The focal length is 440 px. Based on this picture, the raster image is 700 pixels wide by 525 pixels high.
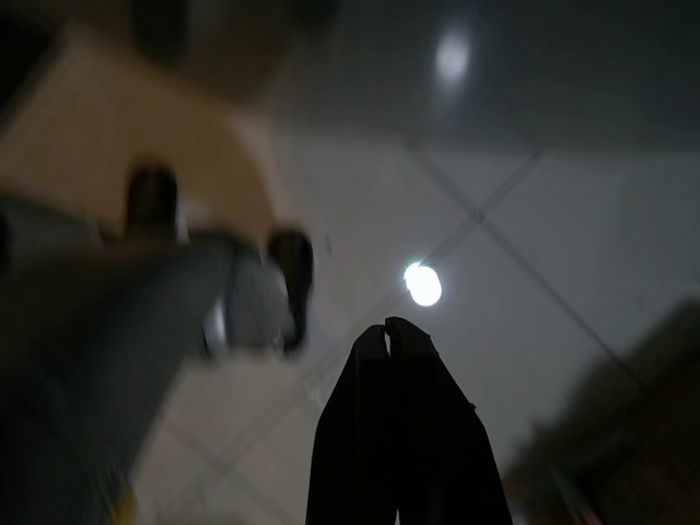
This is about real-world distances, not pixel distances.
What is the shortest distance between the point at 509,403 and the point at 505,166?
35.4cm

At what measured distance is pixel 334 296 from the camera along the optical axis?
64.0 cm

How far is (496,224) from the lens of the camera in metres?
0.61

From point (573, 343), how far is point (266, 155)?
1.695 feet

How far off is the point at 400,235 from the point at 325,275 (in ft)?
0.40

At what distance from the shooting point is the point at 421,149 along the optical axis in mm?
589

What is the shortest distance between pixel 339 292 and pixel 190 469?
38.6cm

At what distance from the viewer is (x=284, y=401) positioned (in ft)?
2.21

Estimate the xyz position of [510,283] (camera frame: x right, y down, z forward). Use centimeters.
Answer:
(22.3, 4.0, 62.8)

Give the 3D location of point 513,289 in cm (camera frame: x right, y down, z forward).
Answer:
(22.8, 4.8, 62.9)

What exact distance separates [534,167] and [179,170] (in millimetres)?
480

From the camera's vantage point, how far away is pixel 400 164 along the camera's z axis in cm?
59.5

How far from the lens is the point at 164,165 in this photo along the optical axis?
0.60m

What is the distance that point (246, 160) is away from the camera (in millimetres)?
599

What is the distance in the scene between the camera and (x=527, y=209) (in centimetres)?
60.3

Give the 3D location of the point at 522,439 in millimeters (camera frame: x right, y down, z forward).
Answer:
(262, 285, 684)

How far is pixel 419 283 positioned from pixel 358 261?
93mm

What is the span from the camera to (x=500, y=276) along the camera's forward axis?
0.63 m
